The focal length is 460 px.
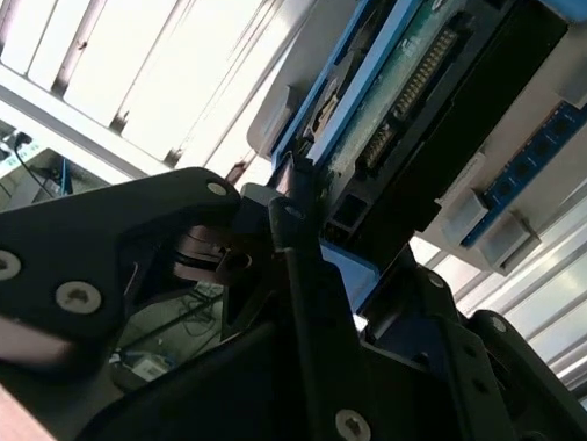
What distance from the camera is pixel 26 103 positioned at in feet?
0.982

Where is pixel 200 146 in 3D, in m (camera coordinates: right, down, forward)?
(-0.062, -0.049, 0.309)

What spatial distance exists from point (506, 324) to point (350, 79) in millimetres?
101

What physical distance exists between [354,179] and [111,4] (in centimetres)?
22.1

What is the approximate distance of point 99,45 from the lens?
0.279 metres

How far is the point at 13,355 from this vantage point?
0.208ft

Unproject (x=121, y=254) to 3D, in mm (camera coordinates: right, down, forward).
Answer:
(-31, 6, 84)

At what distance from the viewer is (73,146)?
1.016ft

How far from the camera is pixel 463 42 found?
0.104m

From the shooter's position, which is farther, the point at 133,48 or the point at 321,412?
the point at 133,48

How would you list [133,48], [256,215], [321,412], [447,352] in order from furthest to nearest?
[133,48] → [256,215] → [447,352] → [321,412]

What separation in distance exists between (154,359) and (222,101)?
1443mm

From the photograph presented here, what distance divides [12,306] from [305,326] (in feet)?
0.143

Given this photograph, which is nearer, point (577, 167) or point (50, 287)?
point (50, 287)

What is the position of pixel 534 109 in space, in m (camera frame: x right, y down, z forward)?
(0.147, -0.068, 0.276)

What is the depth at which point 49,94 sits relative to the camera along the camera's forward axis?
0.294m

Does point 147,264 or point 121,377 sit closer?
point 121,377

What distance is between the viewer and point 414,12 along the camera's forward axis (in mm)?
132

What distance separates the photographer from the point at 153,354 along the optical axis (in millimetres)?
1583

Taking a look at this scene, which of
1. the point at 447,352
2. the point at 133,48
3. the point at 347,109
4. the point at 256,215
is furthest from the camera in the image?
the point at 133,48

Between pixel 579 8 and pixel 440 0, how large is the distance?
0.112 ft

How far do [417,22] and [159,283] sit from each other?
0.097 metres

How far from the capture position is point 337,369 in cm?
7.2
